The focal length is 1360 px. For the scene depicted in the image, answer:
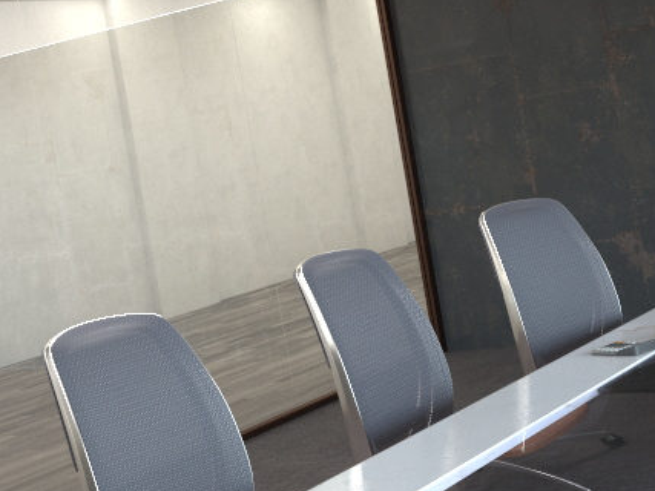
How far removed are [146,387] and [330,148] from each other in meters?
5.05

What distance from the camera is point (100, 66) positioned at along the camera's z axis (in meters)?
6.49

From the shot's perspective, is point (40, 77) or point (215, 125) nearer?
point (40, 77)

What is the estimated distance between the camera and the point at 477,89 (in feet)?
27.5

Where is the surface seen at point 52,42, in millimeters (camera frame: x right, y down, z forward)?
(-1282, -948, 6245)

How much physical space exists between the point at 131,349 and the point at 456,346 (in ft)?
19.2

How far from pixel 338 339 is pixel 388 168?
4.94 meters

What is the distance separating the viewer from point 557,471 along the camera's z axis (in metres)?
2.84

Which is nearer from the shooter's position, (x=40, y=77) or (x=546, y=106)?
(x=40, y=77)

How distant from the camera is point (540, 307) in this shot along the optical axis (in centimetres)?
451

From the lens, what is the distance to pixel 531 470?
9.46ft

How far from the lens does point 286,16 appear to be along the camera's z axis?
7772 mm

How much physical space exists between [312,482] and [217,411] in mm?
2956

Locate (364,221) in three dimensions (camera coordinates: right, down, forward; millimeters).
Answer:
(219, -146, 8238)

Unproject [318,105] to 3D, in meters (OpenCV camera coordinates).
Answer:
(-0.05, -0.82, 7.95)

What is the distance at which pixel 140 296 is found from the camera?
6.59m

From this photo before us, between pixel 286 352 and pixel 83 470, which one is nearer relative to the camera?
pixel 83 470

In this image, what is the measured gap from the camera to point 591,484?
272 cm

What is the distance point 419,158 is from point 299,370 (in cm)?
183

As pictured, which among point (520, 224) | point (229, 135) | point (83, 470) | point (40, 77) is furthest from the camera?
point (229, 135)

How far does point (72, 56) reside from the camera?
6.34 m

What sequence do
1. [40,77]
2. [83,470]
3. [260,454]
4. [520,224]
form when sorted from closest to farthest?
[83,470] < [520,224] < [40,77] < [260,454]

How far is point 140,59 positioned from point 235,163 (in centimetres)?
86
